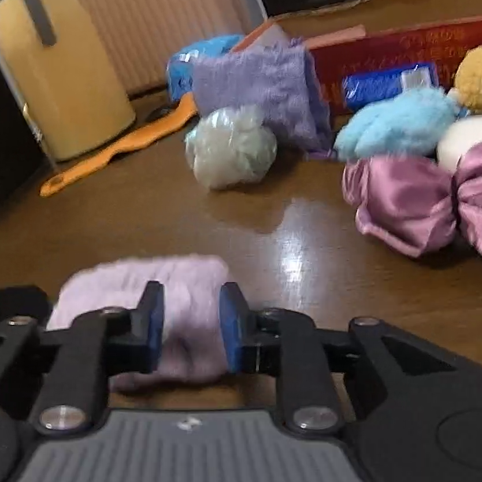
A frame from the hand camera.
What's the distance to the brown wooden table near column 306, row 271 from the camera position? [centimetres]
about 22.5 cm
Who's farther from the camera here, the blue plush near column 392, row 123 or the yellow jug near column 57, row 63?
the yellow jug
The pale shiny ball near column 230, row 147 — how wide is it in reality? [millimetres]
about 71 mm
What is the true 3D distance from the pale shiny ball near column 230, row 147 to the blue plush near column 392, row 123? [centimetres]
about 12.0 cm
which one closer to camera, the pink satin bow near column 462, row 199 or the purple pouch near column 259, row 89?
the pink satin bow
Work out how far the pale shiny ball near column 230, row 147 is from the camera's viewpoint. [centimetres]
about 31.3 cm
